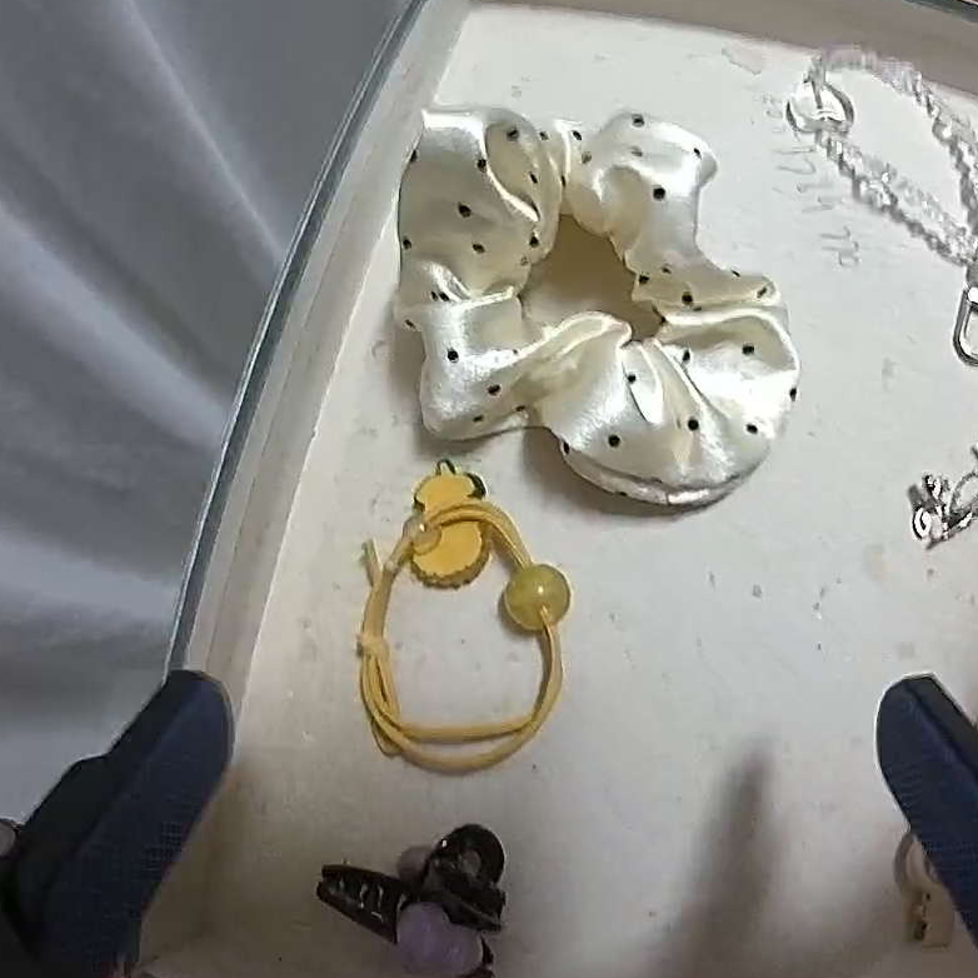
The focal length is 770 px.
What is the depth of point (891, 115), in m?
0.197
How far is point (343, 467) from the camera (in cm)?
17.5
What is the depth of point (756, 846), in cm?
14.7
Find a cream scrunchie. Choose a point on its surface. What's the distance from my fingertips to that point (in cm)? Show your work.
Where the fingertips would meet: pixel (549, 654), depth ≈ 13.1 cm
Cream scrunchie: pixel (677, 417), depth ≈ 15.3 cm
Ahead = object depth - fingertip depth = 15.3 - 13.1 = 2.2 cm
Right of the fingertips ≈ 2.6 cm
Down from the fingertips ≈ -4.2 cm
Distance = sqrt(ahead^2 + right^2 + down^2) = sqrt(2.2^2 + 2.6^2 + (-4.2)^2) = 5.4 cm
